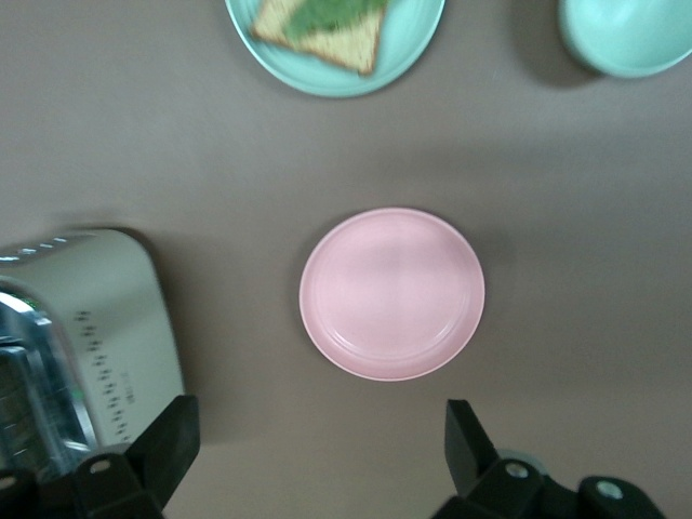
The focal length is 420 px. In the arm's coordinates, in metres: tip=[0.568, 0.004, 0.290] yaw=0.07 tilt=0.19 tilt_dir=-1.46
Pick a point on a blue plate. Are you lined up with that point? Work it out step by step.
Blue plate: pixel (412, 21)
Spot straight below the gripper: (336, 247)
Gap right in the image ≈ 0.076 m
Gap up in the image ≈ 0.215 m
Image right, in the arm's axes = (cos(yaw), sin(yaw)) = (cos(0.07), sin(0.07)) = (0.998, 0.070)
Image up, in the arm's axes = (-sin(yaw), cos(yaw)) = (-0.070, 0.998)
Move = gap right × image right + gap up × image up = 0.076 × (0.998, 0.070) + 0.215 × (-0.070, 0.998) = (0.061, 0.220) m
New position = tip + move = (0.568, 0.004) + (0.061, 0.220) = (0.629, 0.224) m
Distance to move = √(0.061² + 0.220²) = 0.228 m
Lined up (within 0.02 m)? 0.228 ≥ 0.02, so no
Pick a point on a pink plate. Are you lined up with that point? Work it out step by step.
Pink plate: pixel (393, 291)
Spot straight below the gripper: (336, 247)
Gap right in the image ≈ 0.060 m
Gap up in the image ≈ -0.052 m
Image right, in the arm's axes = (cos(yaw), sin(yaw)) = (cos(0.07), sin(0.07)) = (0.998, 0.070)
Image up, in the arm's axes = (-sin(yaw), cos(yaw)) = (-0.070, 0.998)
Move = gap right × image right + gap up × image up = 0.060 × (0.998, 0.070) + (-0.052) × (-0.070, 0.998) = (0.064, -0.048) m
New position = tip + move = (0.568, 0.004) + (0.064, -0.048) = (0.632, -0.044) m
Distance to move = √(0.064² + (-0.048)²) = 0.080 m
Lined up (within 0.02 m)? 0.080 ≥ 0.02, so no
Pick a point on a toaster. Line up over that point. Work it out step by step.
Toaster: pixel (90, 368)
Spot straight below the gripper: (336, 247)
Gap right in the image ≈ -0.191 m
Gap up in the image ≈ -0.057 m
Image right, in the arm's axes = (cos(yaw), sin(yaw)) = (cos(0.07), sin(0.07)) = (0.998, 0.070)
Image up, in the arm's axes = (-sin(yaw), cos(yaw)) = (-0.070, 0.998)
Move = gap right × image right + gap up × image up = -0.191 × (0.998, 0.070) + (-0.057) × (-0.070, 0.998) = (-0.187, -0.070) m
New position = tip + move = (0.568, 0.004) + (-0.187, -0.070) = (0.381, -0.066) m
Distance to move = √((-0.187)² + (-0.070)²) = 0.200 m
Lined up already (within 0.02 m)? 0.200 ≥ 0.02, so no
